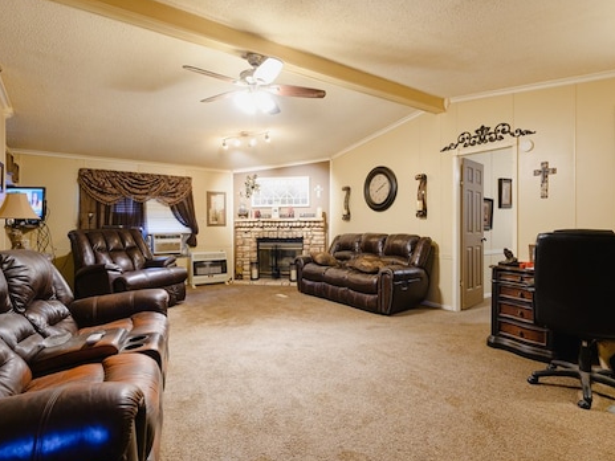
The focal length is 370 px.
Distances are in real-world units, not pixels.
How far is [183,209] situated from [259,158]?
1796mm

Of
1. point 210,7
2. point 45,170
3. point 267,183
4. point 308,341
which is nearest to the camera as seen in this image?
point 210,7

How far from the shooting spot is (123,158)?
680cm

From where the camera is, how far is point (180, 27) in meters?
2.73

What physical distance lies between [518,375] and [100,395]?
2682 millimetres

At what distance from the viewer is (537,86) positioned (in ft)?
12.6

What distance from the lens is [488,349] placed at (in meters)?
3.15

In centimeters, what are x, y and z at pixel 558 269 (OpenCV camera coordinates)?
(157, 25, 221)

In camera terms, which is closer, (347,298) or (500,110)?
(500,110)

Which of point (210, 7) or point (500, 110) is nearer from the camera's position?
point (210, 7)

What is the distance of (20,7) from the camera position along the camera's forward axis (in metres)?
2.61

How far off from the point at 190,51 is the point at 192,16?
464 millimetres

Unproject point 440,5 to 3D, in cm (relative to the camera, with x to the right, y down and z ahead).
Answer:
(91, -151, 255)

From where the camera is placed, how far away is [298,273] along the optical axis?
20.4 feet

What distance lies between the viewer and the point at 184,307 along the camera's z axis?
16.7ft

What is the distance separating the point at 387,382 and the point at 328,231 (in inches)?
188

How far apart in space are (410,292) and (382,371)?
208cm

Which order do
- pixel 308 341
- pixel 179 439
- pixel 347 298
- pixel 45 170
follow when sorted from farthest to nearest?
pixel 45 170, pixel 347 298, pixel 308 341, pixel 179 439

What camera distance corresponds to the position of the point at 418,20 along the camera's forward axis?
273 cm

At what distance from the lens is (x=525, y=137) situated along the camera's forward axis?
3.94 meters

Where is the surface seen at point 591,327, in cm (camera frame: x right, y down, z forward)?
(169, 58, 208)

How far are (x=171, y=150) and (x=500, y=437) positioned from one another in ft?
20.0

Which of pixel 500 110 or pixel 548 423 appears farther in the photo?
pixel 500 110
